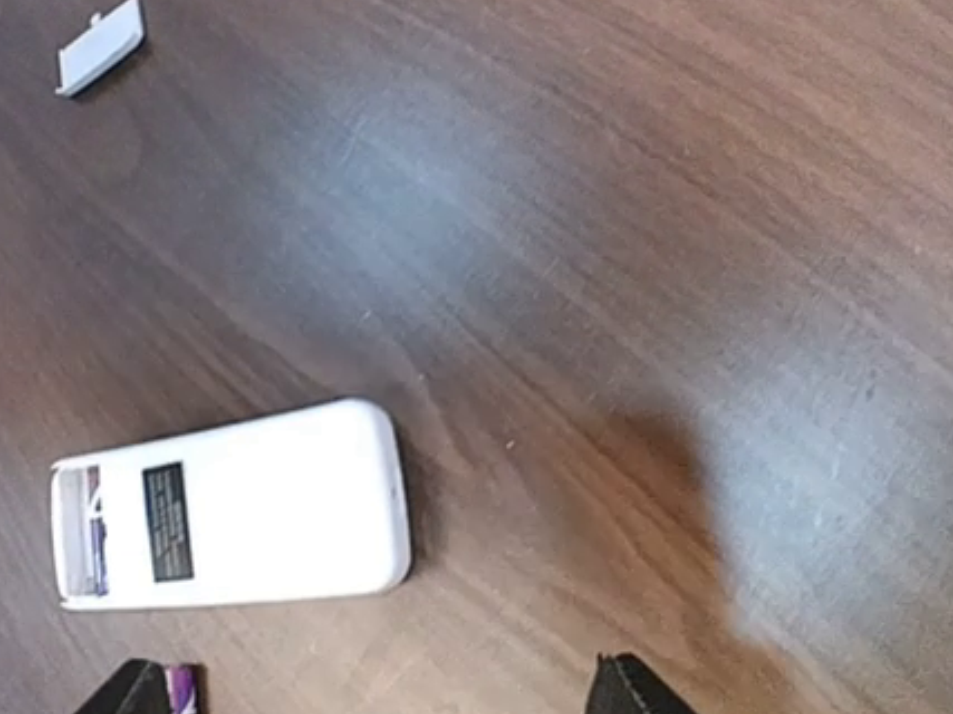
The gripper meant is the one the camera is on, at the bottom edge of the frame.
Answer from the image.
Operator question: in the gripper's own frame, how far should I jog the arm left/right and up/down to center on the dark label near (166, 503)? left: 6.5 cm, down: 6.1 cm
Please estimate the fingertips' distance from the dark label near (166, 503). approx. 14.6 cm
